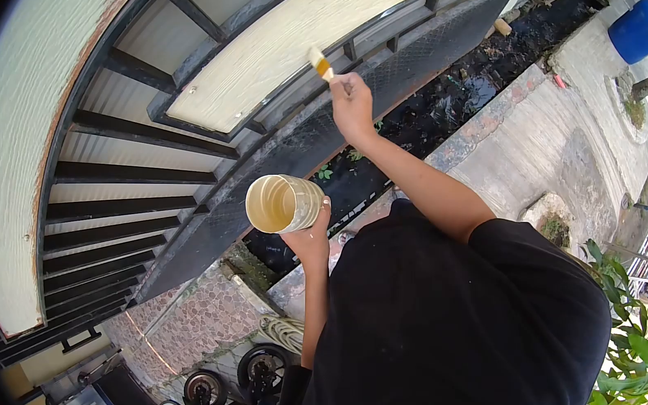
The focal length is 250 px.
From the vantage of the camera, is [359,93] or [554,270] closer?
[554,270]

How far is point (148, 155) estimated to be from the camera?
16.83 inches

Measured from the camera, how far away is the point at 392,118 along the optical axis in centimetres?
160.5

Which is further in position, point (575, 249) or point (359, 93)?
point (575, 249)

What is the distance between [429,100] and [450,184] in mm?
1508

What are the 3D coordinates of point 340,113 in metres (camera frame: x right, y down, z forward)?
(0.026, -0.147, 0.400)

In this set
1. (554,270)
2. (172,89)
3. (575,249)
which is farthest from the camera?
(575,249)

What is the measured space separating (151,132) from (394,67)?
75.2 cm

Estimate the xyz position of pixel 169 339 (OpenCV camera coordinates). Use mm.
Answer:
(-1540, 1318, 1852)

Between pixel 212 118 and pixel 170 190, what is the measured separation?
272 millimetres

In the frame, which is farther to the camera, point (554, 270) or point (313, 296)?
point (313, 296)

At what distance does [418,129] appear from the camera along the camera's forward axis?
1.635 m

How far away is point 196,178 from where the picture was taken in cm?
57.7

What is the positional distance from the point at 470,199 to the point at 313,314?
0.340m

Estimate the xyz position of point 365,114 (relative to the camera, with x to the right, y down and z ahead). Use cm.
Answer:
(6.8, -14.9, 40.4)

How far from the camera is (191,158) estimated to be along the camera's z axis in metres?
0.557

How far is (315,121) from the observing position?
2.537 ft

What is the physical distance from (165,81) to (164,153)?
0.234 metres

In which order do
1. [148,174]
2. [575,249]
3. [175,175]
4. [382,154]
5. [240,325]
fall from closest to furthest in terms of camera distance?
[382,154], [148,174], [175,175], [575,249], [240,325]

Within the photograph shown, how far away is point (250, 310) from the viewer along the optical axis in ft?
5.202

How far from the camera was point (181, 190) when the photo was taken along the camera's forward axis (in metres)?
0.614

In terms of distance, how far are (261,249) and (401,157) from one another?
1669mm

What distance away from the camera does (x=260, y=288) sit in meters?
1.597
